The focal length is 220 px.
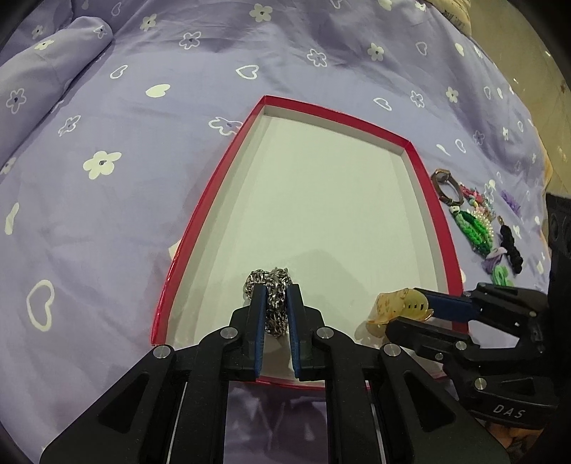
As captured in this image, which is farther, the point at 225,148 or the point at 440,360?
the point at 225,148

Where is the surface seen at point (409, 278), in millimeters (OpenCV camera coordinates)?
(113, 37, 160)

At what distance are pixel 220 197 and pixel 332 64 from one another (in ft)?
1.178

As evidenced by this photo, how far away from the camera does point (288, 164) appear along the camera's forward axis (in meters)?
0.208

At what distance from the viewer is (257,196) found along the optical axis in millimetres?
179

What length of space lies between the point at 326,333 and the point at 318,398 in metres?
0.070

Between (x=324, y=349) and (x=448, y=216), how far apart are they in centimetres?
26.1

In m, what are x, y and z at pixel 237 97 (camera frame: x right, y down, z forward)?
(-0.050, -0.183, 0.251)

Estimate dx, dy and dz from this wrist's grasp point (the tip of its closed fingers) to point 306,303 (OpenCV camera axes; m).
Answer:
(0.020, 0.010, 0.008)

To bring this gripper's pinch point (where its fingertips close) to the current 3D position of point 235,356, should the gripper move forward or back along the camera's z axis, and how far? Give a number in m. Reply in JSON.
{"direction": "back", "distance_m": 0.059}

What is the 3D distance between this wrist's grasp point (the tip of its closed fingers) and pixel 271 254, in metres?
0.031

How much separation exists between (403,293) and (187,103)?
0.299 meters

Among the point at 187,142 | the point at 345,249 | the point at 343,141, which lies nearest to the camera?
the point at 345,249

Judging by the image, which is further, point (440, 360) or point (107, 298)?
point (107, 298)

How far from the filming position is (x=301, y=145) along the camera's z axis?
231mm

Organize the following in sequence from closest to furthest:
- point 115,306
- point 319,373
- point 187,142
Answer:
1. point 319,373
2. point 115,306
3. point 187,142

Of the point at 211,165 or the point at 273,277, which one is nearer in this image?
the point at 273,277

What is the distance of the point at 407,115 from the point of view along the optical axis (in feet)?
1.040

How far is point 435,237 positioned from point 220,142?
0.774ft

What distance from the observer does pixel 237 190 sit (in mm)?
178

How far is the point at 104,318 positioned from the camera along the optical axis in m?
0.100

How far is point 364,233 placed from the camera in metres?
0.178

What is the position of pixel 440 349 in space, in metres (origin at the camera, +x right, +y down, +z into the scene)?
(0.087, 0.060, 0.080)

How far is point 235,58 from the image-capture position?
0.916 feet

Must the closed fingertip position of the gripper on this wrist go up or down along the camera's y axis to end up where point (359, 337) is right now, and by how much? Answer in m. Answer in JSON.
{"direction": "down", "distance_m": 0.035}

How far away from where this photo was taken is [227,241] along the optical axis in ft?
0.497
